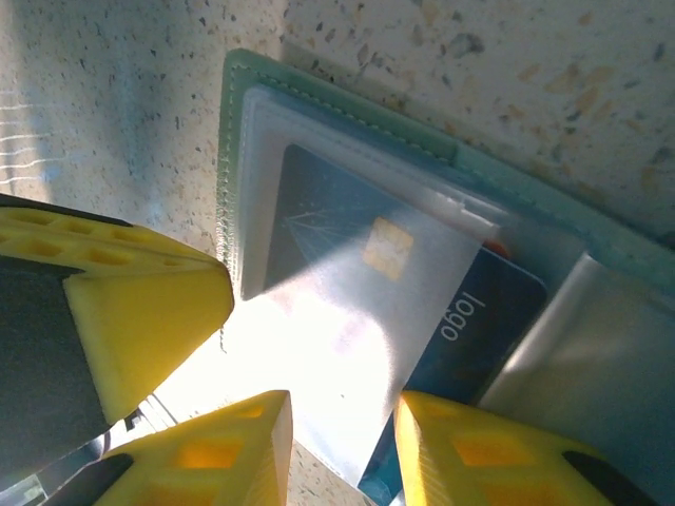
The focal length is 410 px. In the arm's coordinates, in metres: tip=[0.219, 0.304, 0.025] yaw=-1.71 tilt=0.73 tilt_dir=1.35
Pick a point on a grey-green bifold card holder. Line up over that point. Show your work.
Grey-green bifold card holder: pixel (364, 221)
Spot straight below the gripper: (369, 390)
Error right in the picture ≈ -0.002 m
Error up in the picture ≈ 0.042 m
Picture right, in the arm's axes = (cos(yaw), sin(yaw)) = (cos(-1.71), sin(-1.71)) = (-0.139, -0.990)
Picture up, in the arm's axes = (-sin(yaw), cos(yaw)) = (0.990, -0.139)
Move = error right × picture right + error up × picture up = -0.002 × (-0.139, -0.990) + 0.042 × (0.990, -0.139) = (0.042, -0.004) m
Goal = tip + move = (0.219, 0.304) + (0.042, -0.004) = (0.261, 0.300) m
Length of the move = √(0.042² + (-0.004)²) = 0.042 m
Lined up already (within 0.02 m)? 0.042 ≥ 0.02, so no
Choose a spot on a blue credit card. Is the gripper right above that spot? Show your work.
Blue credit card: pixel (493, 308)
Spot straight below the gripper: (369, 390)
Error right in the picture ≈ 0.026 m
Error up in the picture ≈ 0.032 m
Picture right, in the arm's axes = (cos(yaw), sin(yaw)) = (cos(-1.71), sin(-1.71)) = (-0.139, -0.990)
Picture up, in the arm's axes = (-sin(yaw), cos(yaw)) = (0.990, -0.139)
Move = error right × picture right + error up × picture up = 0.026 × (-0.139, -0.990) + 0.032 × (0.990, -0.139) = (0.028, -0.030) m
Goal = tip + move = (0.219, 0.304) + (0.028, -0.030) = (0.247, 0.274) m
Length of the move = √(0.028² + (-0.030)²) = 0.041 m
Lined up (within 0.02 m)? 0.041 ≥ 0.02, so no
